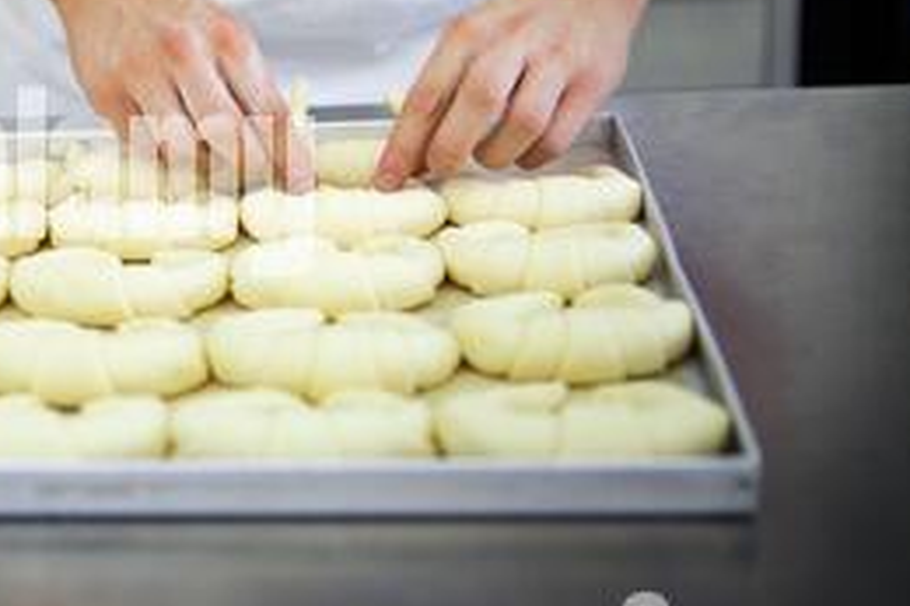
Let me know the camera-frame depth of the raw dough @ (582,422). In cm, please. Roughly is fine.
110
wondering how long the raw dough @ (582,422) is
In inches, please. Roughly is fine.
5
